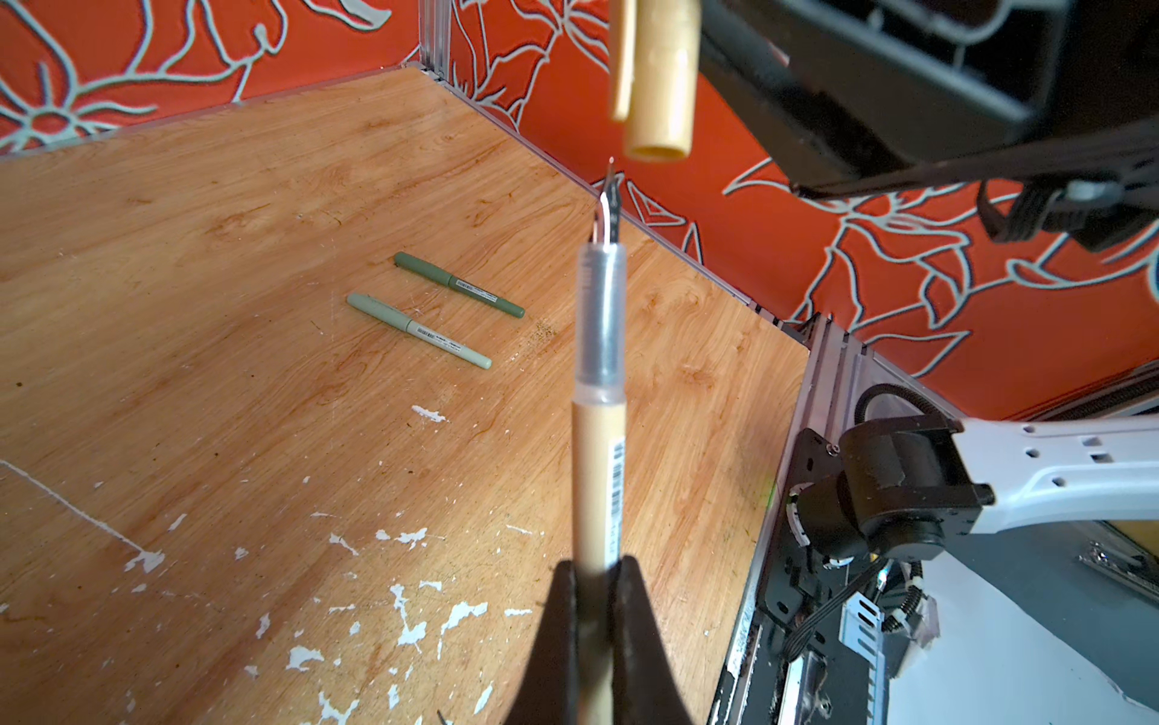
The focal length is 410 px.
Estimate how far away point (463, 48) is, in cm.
66.3
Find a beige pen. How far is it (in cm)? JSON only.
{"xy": [601, 300], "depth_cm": 7.5}
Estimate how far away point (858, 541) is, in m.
0.332
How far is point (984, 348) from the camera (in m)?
0.519
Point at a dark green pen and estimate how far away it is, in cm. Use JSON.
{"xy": [404, 260], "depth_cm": 41.1}
